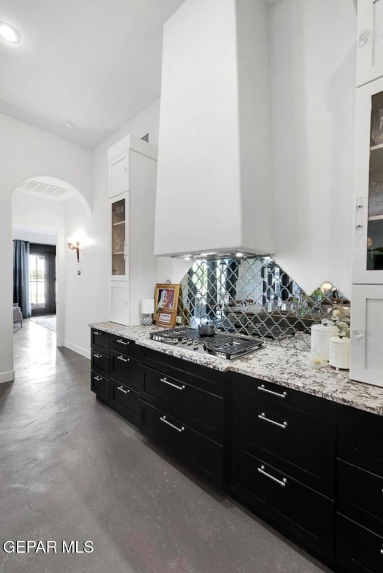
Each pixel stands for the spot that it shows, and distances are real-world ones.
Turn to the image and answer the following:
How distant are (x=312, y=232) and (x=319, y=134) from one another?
2.33ft

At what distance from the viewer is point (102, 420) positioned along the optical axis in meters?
2.62

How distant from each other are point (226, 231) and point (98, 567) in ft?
6.53

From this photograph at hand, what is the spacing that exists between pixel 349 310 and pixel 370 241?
2.06ft

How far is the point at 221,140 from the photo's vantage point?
1845 mm

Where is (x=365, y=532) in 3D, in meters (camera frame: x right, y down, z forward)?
(0.75, 1.06, 1.12)

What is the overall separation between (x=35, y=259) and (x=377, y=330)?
10.9 metres

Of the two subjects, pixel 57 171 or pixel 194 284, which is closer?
pixel 194 284

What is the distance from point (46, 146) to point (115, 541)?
4545 millimetres

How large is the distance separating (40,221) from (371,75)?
5551mm

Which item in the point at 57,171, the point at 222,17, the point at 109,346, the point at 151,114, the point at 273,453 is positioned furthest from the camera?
the point at 57,171

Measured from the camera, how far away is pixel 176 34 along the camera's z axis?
2.18 metres

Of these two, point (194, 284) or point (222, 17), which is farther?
point (194, 284)

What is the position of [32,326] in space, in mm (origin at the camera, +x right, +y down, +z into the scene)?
(-4807, 1199, 7820)

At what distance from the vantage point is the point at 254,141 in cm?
191

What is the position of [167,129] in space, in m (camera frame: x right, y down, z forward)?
(-0.21, -1.37, 2.26)

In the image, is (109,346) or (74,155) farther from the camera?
(74,155)

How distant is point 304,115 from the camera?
6.44 feet

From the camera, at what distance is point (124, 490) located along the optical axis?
1764 millimetres

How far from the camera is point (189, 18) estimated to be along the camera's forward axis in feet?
6.84

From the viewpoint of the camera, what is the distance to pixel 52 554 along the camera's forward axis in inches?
54.1

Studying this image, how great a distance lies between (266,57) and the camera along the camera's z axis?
210cm

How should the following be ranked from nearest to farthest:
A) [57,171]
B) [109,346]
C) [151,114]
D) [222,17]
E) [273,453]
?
[273,453], [222,17], [109,346], [151,114], [57,171]
